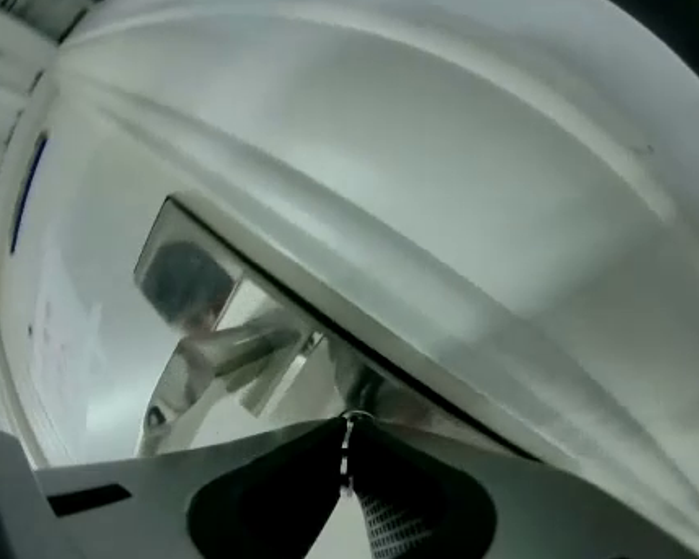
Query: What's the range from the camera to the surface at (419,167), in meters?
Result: 0.092 m
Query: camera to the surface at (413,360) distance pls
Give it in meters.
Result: 0.115 m
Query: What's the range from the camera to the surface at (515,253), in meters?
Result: 0.084 m
